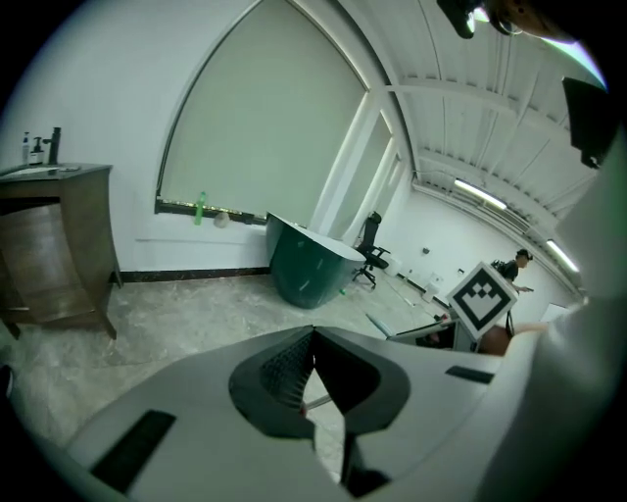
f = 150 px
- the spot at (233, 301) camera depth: 102.7 cm.
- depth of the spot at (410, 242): 388.9 cm.
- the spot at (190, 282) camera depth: 96.8 cm.
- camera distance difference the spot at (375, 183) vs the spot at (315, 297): 120.0 cm.
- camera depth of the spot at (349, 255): 176.6 cm.
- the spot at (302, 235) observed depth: 80.8 cm.
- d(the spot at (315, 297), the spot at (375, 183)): 228.8 cm.
